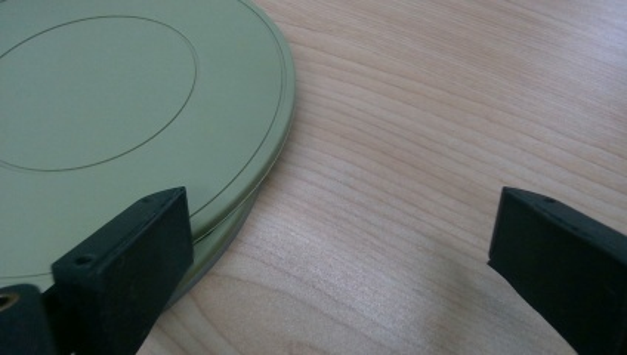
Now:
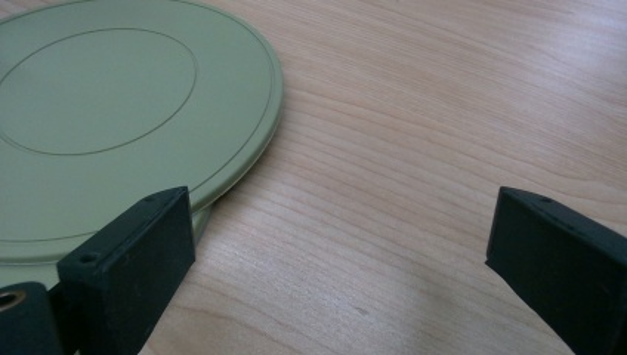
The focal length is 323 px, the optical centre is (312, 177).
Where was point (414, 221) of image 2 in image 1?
[474, 202]
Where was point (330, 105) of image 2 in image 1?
[382, 78]
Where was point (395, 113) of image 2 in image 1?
[451, 88]
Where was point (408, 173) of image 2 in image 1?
[467, 153]
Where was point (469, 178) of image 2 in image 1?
[532, 160]
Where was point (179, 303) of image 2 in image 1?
[232, 274]
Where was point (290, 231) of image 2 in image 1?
[343, 207]
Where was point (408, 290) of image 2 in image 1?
[468, 274]
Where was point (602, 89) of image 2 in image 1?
out of view
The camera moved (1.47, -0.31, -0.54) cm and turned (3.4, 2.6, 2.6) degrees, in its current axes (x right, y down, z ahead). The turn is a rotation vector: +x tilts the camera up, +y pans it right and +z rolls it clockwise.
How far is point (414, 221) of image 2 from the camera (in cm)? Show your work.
In image 1: (474, 202)
Lens distortion: small
Corrected for the turn = (474, 202) rotated by (-3.4, -2.6, -2.6) degrees = (458, 214)
Shift in x = 458 − 414 = 44 px
Pixels from centre = 458 − 312 = 146 px
Depth = (focal length × move right − pixels from centre × move ahead) / shift = (323 × 1.47 − 146 × (-0.54)) / 44 = (474.81 − (-78.84)) / 44 = 553.65 / 44 = 12.6 cm
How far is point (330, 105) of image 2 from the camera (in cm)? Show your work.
In image 1: (382, 78)
Lens distortion: small
Corrected for the turn = (382, 78) rotated by (-3.4, -2.6, -2.6) degrees = (362, 97)
Shift in x = 362 − 330 = 32 px
Pixels from centre = 362 − 312 = 50 px
Depth = (focal length × move right − pixels from centre × move ahead) / shift = (323 × 1.47 − 50 × (-0.54)) / 32 = (474.81 − (-27)) / 32 = 501.81 / 32 = 15.7 cm
